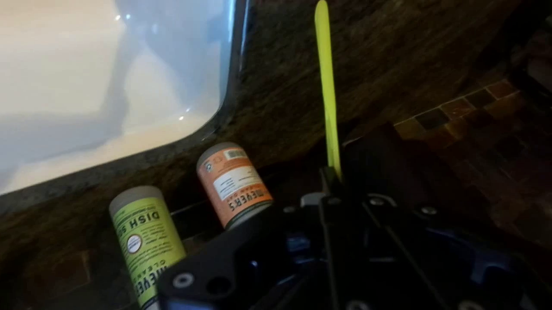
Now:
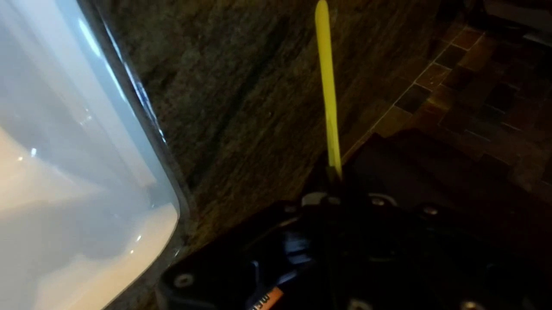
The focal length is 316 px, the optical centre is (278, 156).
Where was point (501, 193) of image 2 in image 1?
[474, 218]
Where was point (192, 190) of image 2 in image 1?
[242, 86]
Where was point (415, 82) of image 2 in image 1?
[439, 107]
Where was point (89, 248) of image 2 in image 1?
[142, 105]
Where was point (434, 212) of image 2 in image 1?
on the gripper
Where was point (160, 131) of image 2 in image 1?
[247, 22]
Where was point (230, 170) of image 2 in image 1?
[273, 88]
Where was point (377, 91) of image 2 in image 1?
[405, 93]
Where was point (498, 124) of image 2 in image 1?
[496, 167]
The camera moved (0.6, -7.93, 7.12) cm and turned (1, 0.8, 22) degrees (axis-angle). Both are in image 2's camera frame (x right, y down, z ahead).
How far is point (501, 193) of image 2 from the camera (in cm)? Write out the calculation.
Match in image 1: (474, 218)
Lens distortion: small
Corrected for the turn = (474, 218) rotated by (-1, -0.8, -22) degrees = (478, 146)
Disparity in y = 146 − 193 = -47 px
Pixels from centre = 146 − 156 = -10 px
Depth = (focal length × move down − pixels from centre × move ahead) ÷ disparity = (316 × (-7.93) − (-10) × 7.12) ÷ (-47) = (-2505.88 − (-71.2)) ÷ (-47) = -2434.68 ÷ (-47) = 51.8 cm
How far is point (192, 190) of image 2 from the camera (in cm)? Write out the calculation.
Match in image 1: (242, 86)
Lens distortion: small
Corrected for the turn = (242, 86) rotated by (-1, -0.8, -22) degrees = (215, 111)
Disparity in y = 111 − 190 = -79 px
Pixels from centre = 111 − 156 = -45 px
Depth = (focal length × move down − pixels from centre × move ahead) ÷ disparity = (316 × (-7.93) − (-45) × 7.12) ÷ (-79) = (-2505.88 − (-320.4)) ÷ (-79) = -2185.48 ÷ (-79) = 27.7 cm
